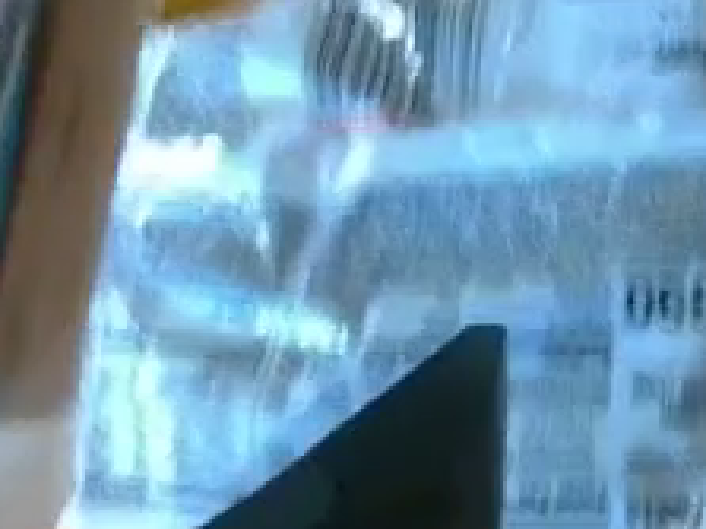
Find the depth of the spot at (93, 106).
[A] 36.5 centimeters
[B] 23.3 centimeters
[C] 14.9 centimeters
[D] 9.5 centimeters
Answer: [B]
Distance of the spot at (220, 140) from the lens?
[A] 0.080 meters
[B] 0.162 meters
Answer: [B]
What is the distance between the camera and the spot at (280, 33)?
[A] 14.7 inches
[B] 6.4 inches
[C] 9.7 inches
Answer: [B]
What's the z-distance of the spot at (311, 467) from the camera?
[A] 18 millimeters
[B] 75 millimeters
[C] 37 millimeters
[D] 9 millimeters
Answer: [B]
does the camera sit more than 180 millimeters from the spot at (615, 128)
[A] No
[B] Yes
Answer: [A]
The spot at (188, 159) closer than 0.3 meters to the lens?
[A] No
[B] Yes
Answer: [B]
